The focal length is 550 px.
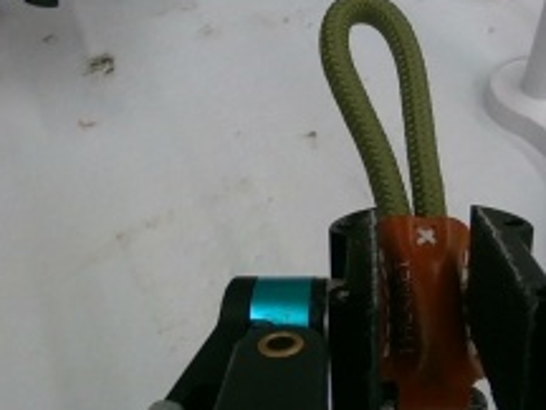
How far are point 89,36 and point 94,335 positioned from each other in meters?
0.231

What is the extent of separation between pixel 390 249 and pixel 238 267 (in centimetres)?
18.2

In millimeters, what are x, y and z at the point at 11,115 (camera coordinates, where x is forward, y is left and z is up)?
(370, 156, 54)

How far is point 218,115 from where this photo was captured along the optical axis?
348 mm

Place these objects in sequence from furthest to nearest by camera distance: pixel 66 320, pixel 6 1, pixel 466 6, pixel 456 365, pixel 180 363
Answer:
pixel 6 1, pixel 466 6, pixel 66 320, pixel 180 363, pixel 456 365

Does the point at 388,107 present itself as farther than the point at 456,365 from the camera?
Yes

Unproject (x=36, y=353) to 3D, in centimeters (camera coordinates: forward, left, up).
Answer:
(26.6, 10.5, -6.7)

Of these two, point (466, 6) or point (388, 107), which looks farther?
point (466, 6)

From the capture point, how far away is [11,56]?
1.332ft

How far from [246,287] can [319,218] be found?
0.205 m

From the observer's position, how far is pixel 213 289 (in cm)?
27.3

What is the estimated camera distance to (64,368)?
260mm

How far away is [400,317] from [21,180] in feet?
0.952

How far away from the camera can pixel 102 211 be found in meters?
0.313

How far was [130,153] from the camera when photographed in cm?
33.7

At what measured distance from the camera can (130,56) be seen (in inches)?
15.44

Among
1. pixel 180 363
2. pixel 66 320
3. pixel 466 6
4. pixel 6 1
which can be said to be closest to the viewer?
pixel 180 363

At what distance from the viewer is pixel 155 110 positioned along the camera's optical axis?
35.7 cm

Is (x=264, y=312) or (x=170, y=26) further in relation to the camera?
(x=170, y=26)

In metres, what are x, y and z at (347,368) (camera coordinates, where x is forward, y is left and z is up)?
(0.077, -0.011, -0.023)

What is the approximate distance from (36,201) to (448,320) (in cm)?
28.0

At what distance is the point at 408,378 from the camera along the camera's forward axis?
9.1 centimetres

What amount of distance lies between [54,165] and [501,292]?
0.305 meters
